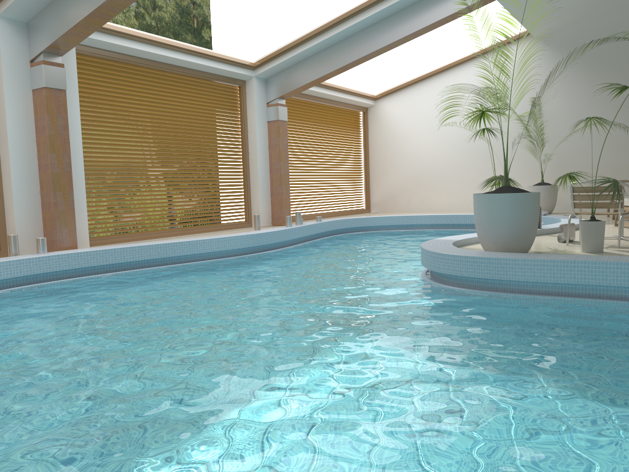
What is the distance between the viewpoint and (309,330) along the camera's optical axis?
3920 millimetres

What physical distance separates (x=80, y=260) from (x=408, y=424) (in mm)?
5657

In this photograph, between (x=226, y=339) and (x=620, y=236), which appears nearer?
(x=226, y=339)

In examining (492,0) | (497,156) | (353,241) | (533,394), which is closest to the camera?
(533,394)

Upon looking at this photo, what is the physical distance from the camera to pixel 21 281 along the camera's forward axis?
6404 mm

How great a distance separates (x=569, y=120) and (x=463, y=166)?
8.85 ft

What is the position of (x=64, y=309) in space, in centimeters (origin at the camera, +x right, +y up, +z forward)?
(-229, -67, 499)

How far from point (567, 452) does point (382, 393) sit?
89 cm

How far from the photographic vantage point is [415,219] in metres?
12.3

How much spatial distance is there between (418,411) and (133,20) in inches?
786

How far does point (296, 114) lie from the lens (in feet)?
42.9

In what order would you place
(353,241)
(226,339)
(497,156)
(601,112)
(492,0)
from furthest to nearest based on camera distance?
1. (497,156)
2. (601,112)
3. (353,241)
4. (492,0)
5. (226,339)

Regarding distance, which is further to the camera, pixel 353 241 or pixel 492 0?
pixel 353 241

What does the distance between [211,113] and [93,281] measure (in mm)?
5049

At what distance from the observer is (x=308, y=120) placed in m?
13.5

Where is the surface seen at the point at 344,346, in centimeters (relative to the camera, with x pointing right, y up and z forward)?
(19, -71, 351)

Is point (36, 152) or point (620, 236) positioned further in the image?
point (36, 152)

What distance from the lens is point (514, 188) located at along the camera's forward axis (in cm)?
553

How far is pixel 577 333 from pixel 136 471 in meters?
2.89

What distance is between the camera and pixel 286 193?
1149 centimetres

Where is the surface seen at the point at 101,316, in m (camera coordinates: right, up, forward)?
(-1.82, -0.68, 4.65)

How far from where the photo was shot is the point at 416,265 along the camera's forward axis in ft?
22.6

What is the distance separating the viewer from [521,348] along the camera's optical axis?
131 inches
